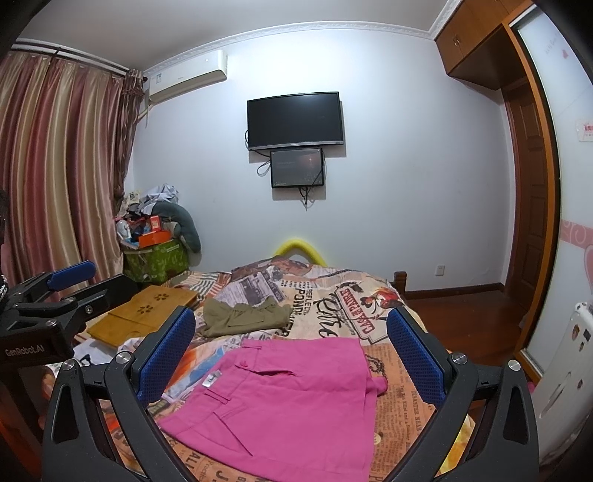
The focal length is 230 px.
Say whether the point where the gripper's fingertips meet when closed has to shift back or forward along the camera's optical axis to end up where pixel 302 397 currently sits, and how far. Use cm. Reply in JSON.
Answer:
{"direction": "forward", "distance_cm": 22.8}

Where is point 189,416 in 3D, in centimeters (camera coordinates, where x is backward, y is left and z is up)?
(-26.2, 15.9, -27.1)

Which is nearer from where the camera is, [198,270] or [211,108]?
[211,108]

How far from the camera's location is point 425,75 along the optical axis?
131.0 cm

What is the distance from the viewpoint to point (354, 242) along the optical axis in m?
1.767

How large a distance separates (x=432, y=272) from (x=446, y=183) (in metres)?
0.778

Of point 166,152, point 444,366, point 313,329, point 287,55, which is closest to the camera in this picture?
point 444,366

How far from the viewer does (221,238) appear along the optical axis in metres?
1.928

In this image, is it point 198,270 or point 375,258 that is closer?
point 375,258

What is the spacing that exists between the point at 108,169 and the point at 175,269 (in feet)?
3.815

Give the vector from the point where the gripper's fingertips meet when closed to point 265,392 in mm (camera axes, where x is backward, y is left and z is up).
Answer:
(-236, 46, -237)

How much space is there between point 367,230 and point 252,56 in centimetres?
183.6

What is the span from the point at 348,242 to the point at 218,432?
166.4 cm

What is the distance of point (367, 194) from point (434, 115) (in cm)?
95.8

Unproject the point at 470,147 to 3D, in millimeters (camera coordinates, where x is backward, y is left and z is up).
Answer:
(-1404, -1589, 865)

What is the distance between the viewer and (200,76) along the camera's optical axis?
148.9 centimetres

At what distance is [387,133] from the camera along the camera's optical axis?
1522 millimetres

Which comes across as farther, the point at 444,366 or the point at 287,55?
the point at 287,55

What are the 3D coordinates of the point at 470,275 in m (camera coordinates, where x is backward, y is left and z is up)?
(-1.671, -1.711, -0.277)

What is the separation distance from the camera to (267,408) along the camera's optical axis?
32.0 centimetres

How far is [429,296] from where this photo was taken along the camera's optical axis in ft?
5.761

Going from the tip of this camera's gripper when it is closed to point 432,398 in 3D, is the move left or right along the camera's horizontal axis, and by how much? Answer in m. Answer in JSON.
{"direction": "right", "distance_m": 0.054}

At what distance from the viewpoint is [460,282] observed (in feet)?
5.589

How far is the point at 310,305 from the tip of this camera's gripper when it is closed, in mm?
721

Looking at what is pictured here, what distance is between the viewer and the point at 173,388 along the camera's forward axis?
34.8 centimetres

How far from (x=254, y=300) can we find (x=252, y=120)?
1401 millimetres

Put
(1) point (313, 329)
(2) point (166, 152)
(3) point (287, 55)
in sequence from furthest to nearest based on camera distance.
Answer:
(2) point (166, 152)
(3) point (287, 55)
(1) point (313, 329)
